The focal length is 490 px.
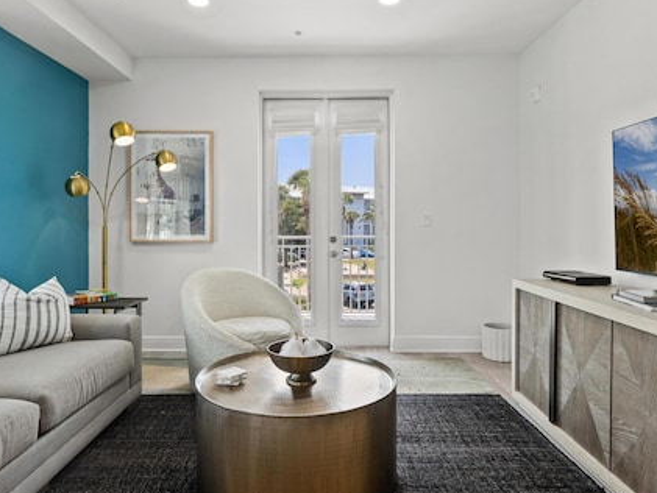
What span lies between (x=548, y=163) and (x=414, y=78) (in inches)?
52.4

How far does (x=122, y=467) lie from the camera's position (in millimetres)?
2247

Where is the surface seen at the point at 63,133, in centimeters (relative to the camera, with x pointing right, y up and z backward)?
(-211, 90, -378)

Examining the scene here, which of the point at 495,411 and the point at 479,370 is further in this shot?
the point at 479,370

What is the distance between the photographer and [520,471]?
226 cm

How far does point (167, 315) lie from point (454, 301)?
2.52m

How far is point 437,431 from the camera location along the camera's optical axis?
105 inches

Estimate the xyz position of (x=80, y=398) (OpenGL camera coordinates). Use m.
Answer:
(-1.14, -0.70, -2.24)

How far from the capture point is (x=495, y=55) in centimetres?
420

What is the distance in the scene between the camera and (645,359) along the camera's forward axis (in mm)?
1909

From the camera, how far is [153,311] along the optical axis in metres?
4.29

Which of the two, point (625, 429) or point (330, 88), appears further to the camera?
point (330, 88)

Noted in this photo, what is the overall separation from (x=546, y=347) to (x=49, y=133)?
12.1 ft

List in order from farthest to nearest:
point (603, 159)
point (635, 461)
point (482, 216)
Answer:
point (482, 216) → point (603, 159) → point (635, 461)

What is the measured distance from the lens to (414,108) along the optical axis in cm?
421

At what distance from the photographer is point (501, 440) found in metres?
2.57

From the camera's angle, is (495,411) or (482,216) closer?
(495,411)

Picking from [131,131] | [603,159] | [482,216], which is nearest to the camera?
[603,159]

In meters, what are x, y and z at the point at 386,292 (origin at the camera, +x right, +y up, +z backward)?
(0.52, -0.42, -4.52)

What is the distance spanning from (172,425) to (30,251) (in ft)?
5.56

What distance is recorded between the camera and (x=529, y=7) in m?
3.27

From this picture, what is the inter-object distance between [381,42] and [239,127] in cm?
139

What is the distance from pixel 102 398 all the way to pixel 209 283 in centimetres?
111
